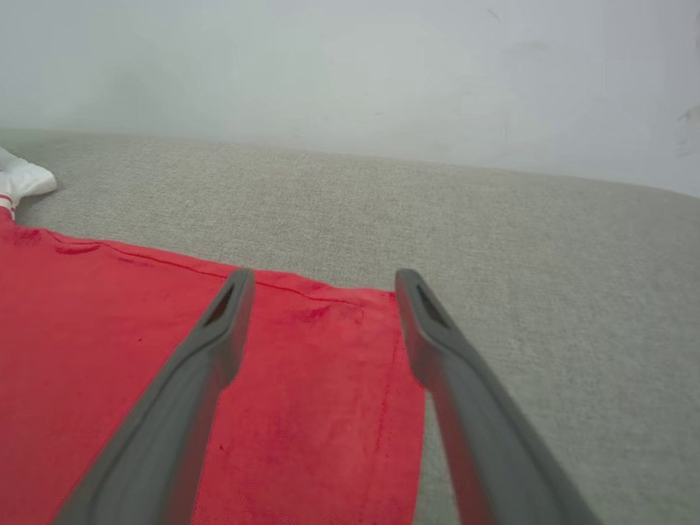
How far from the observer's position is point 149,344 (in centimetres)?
16.8

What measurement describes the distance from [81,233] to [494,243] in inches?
10.90

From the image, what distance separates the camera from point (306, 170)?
304 millimetres

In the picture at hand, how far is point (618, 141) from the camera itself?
44.3 centimetres

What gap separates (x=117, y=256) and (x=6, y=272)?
0.066m

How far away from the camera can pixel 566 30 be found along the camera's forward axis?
1.229 feet

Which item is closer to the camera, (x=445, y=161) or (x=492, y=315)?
(x=492, y=315)

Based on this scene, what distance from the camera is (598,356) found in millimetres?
186

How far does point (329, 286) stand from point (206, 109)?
16.28 inches

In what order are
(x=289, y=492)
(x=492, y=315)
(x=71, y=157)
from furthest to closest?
(x=71, y=157), (x=492, y=315), (x=289, y=492)

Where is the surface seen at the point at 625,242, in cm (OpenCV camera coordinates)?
(18.8, -1.4, 25.6)

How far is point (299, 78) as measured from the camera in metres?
0.441

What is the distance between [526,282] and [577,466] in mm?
100

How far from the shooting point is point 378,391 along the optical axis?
16.0 centimetres

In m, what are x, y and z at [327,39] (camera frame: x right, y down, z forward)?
(-0.027, -0.259, 0.408)

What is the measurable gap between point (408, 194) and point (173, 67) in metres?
0.386

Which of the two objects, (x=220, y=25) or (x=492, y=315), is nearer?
(x=492, y=315)

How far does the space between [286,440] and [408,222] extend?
0.162 m

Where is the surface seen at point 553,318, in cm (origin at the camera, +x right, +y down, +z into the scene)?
(10.9, 3.0, 20.1)

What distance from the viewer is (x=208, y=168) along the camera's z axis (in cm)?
30.0

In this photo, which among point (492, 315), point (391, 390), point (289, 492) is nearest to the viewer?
point (289, 492)

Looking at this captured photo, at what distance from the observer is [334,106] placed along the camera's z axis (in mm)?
460

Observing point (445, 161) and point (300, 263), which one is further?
point (445, 161)
